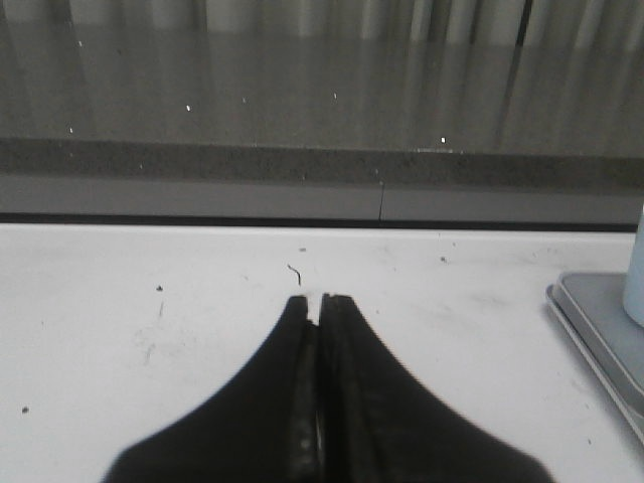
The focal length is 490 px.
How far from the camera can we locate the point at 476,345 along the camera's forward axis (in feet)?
1.315

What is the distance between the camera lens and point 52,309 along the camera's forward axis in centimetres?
41.4

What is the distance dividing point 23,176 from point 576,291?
0.538 meters

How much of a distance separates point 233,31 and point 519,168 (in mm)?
741

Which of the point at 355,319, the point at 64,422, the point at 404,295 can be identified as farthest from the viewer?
the point at 404,295

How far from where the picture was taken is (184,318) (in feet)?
1.355

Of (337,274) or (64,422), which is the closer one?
(64,422)

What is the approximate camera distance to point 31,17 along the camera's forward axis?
1027mm

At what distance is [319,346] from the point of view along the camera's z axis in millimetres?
112

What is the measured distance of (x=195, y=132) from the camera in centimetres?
52.9

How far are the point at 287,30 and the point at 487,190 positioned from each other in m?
0.692

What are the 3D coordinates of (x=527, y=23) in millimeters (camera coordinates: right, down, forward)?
(442, -422, 1074)

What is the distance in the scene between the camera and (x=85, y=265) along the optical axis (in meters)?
0.471

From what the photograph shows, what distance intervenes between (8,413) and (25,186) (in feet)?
0.901

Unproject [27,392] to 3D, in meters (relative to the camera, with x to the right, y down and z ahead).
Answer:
(-0.200, 0.118, 0.338)

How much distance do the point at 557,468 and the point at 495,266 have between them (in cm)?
22.6

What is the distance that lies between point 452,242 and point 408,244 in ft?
0.164

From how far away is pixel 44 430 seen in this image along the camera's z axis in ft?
1.029

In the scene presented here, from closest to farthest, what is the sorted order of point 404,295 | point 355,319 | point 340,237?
point 355,319 < point 404,295 < point 340,237

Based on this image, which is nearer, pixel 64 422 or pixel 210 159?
pixel 64 422

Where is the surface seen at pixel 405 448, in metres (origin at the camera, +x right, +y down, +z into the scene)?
(0.010, 0.028, 0.062)

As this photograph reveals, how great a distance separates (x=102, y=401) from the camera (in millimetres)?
335
